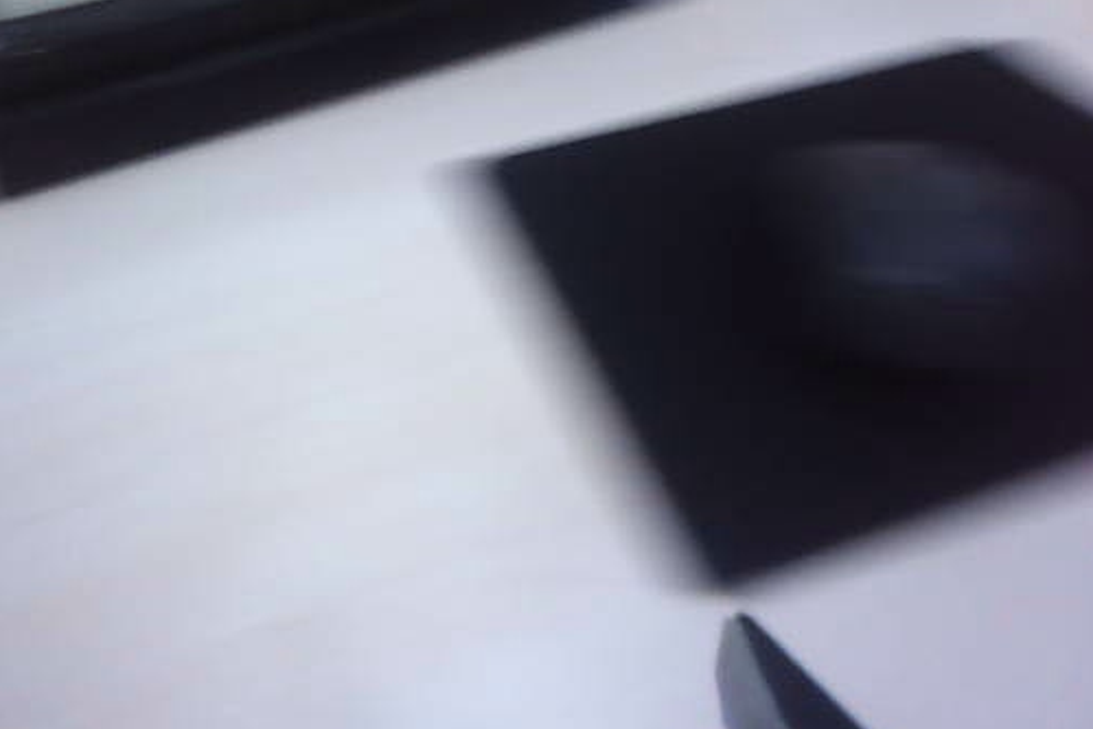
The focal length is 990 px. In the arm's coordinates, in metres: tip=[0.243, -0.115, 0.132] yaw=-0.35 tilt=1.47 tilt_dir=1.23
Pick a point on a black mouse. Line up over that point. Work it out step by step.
Black mouse: pixel (925, 259)
Going straight down, the gripper lands: below the picture
Offset right in the picture ≈ 0.120 m
Offset up in the picture ≈ 0.140 m
Picture right, in the arm's axes = (cos(yaw), sin(yaw)) = (cos(-0.35), sin(-0.35)) = (0.939, -0.343)
Picture up, in the arm's axes = (-sin(yaw), cos(yaw)) = (0.343, 0.939)
Move = offset right × picture right + offset up × picture up = 0.120 × (0.939, -0.343) + 0.140 × (0.343, 0.939) = (0.161, 0.090) m
Target = tip + move = (0.243, -0.115) + (0.161, 0.090) = (0.404, -0.025) m
Length of the move = √(0.161² + 0.090²) = 0.184 m
Lined up already (within 0.02 m)? 0.184 ≥ 0.02, so no
